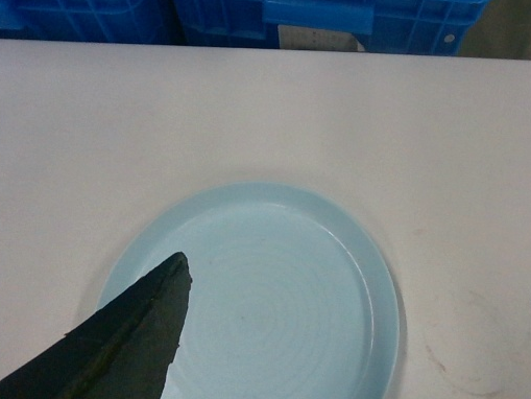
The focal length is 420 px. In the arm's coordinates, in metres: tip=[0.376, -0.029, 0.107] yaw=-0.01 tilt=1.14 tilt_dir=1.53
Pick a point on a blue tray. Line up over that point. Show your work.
Blue tray: at (267, 301)
Spot straight below the gripper: (318, 384)
Offset right in the image ≈ -0.034 m
Offset up in the image ≈ 0.048 m
Image right, in the arm's axes = (cos(yaw), sin(yaw)) = (cos(-0.01), sin(-0.01)) = (1.000, -0.010)
Image up, in the arm's axes = (-sin(yaw), cos(yaw)) = (0.010, 1.000)
Move = offset right · image right + offset up · image up = -0.034 · (1.000, -0.010) + 0.048 · (0.010, 1.000) = (-0.034, 0.048) m
New position = tip + move = (0.376, -0.029) + (-0.034, 0.048) = (0.342, 0.019) m
Distance to move = √((-0.034)² + 0.048²) = 0.059 m
Lined up to begin with (within 0.02 m)? 0.059 ≥ 0.02, so no
